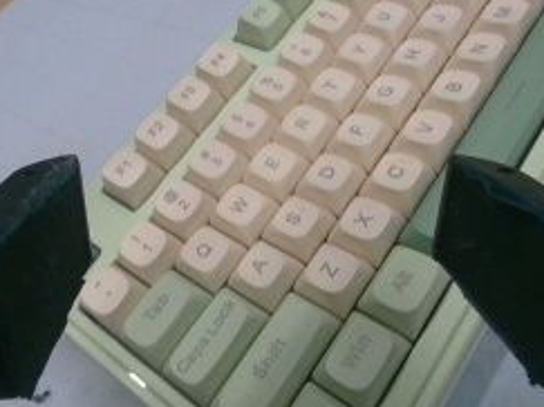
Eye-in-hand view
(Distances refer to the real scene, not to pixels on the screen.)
1. How far is the spot at pixel (113, 19) away from the spot at pixel (34, 59)?
0.057 meters.
2. Compute the depth of the spot at pixel (238, 45) in camera coordinates.
0.207 meters.
3. The spot at pixel (216, 296) closer than 0.3 meters to the lens?
Yes.
